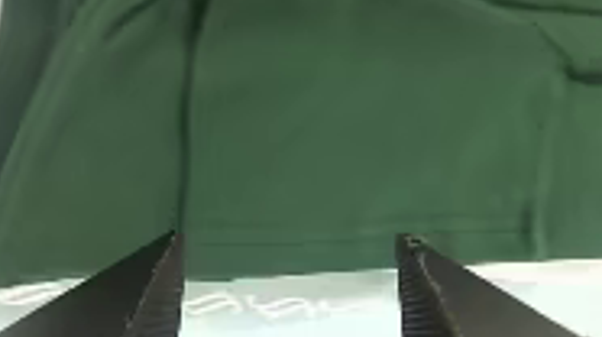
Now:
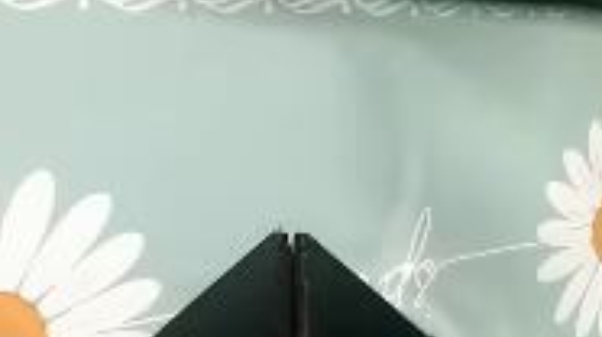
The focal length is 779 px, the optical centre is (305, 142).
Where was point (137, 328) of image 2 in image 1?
out of view
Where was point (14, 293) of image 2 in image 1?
out of view
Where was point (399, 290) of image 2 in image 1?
out of view
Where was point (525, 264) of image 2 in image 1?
out of view
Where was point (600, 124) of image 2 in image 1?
out of view
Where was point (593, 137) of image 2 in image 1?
out of view
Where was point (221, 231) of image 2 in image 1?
out of view
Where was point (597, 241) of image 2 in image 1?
out of view
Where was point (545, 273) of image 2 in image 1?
out of view
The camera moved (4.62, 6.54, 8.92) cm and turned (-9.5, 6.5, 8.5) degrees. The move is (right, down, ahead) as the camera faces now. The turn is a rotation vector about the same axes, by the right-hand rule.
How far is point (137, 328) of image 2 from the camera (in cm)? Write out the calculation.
Same point in image 1: out of view, so can't triangulate
Depth ~ 27.4 cm
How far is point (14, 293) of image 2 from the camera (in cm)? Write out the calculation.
Same point in image 1: out of view, so can't triangulate
Depth ~ 25.1 cm
